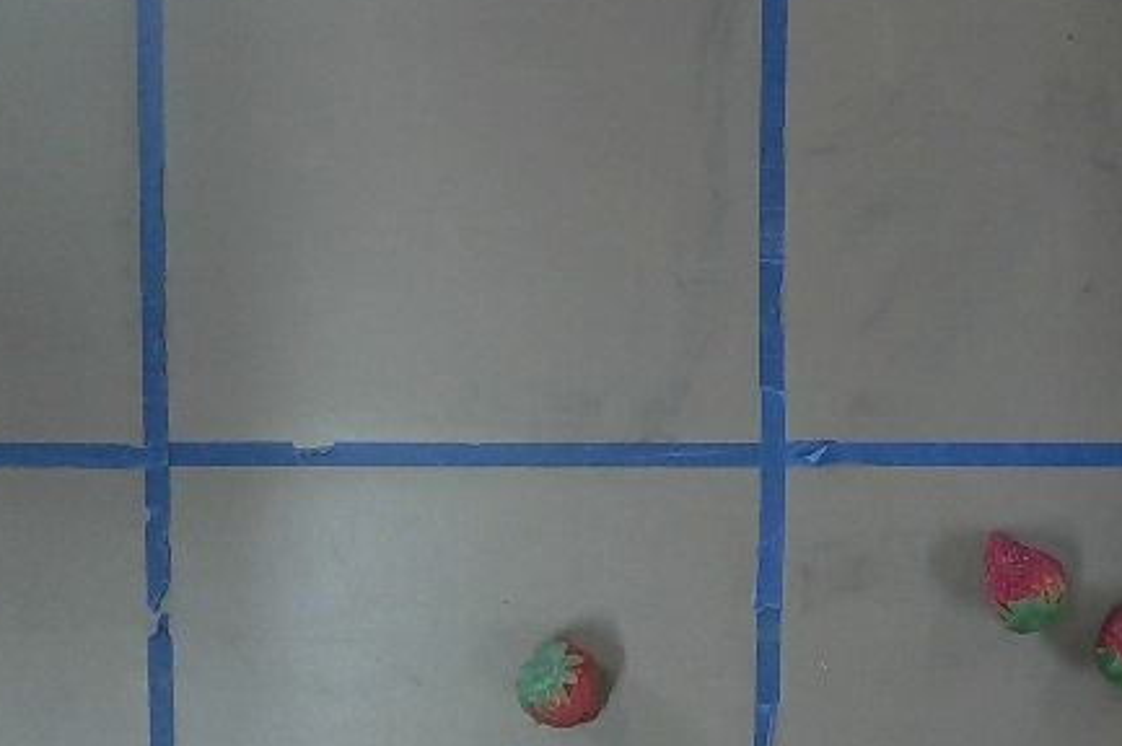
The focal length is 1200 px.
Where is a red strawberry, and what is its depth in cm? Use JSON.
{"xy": [1024, 581], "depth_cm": 44.8}
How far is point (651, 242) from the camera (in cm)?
46.5
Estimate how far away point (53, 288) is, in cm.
46.6
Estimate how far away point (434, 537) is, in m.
0.47
